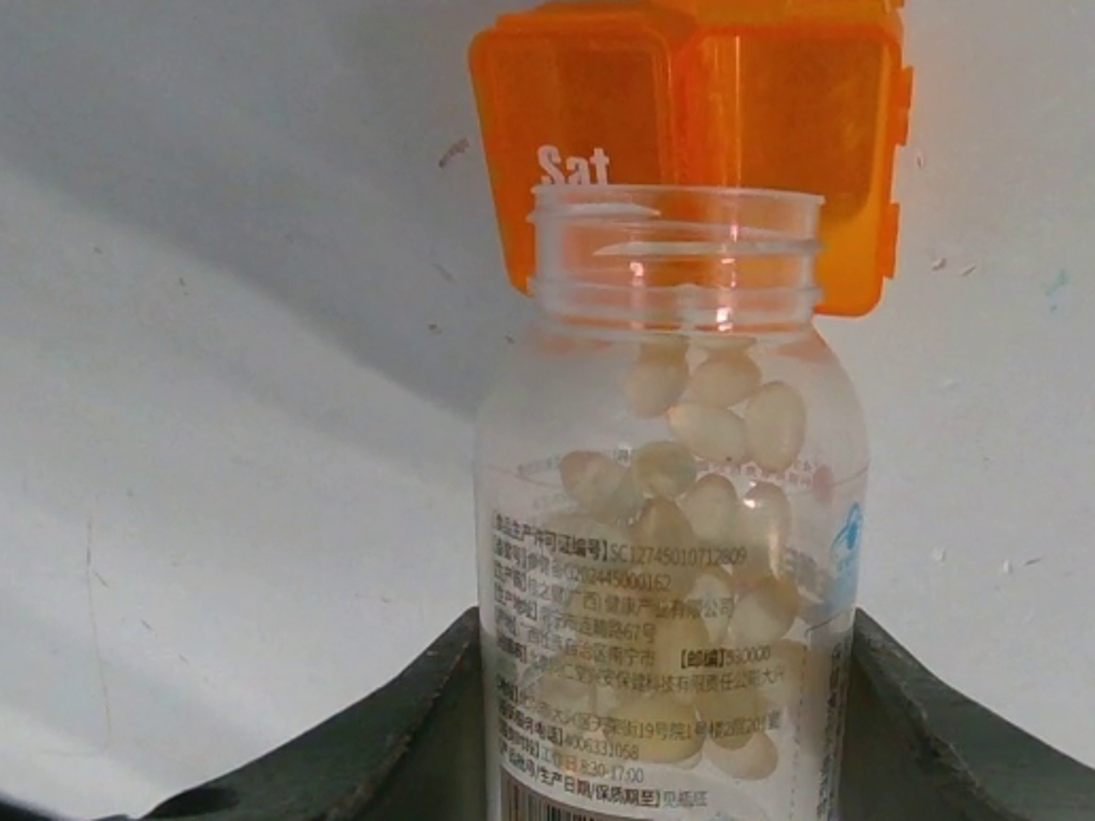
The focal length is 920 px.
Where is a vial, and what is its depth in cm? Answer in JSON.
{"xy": [671, 442], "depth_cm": 9.7}
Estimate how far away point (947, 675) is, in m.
0.203
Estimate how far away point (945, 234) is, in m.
0.143
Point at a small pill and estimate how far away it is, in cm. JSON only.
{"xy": [777, 410], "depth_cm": 9.9}
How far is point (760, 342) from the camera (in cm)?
10.0
